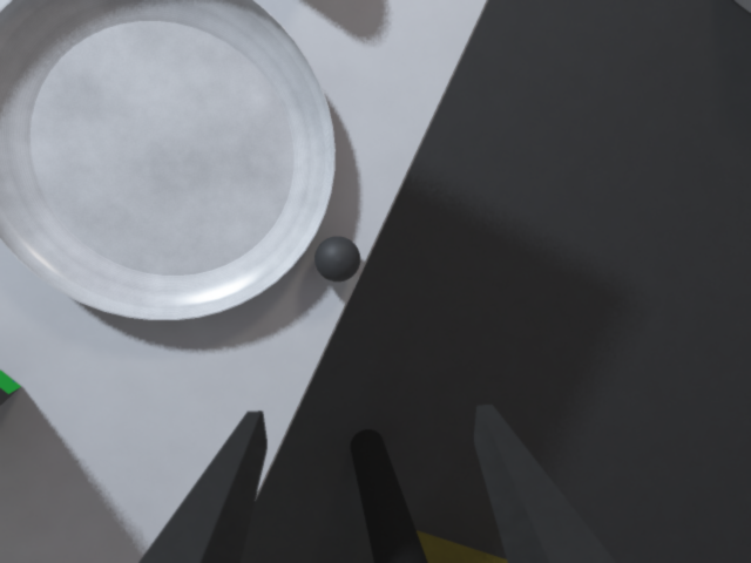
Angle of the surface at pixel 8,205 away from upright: 58°
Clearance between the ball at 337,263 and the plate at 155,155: 0.9 centimetres
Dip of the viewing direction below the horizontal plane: 78°
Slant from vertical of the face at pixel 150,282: 69°
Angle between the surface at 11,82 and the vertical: 65°
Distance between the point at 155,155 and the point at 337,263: 17.2 centimetres
